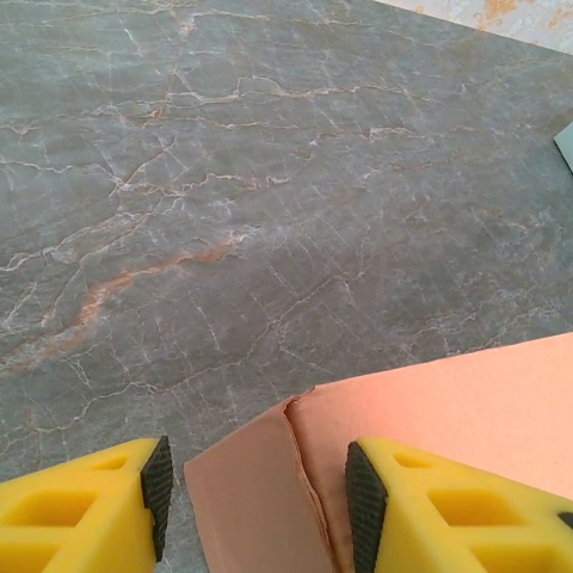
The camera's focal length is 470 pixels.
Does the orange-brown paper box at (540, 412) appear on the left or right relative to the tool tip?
Right
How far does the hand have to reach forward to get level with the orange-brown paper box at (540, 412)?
24 millimeters
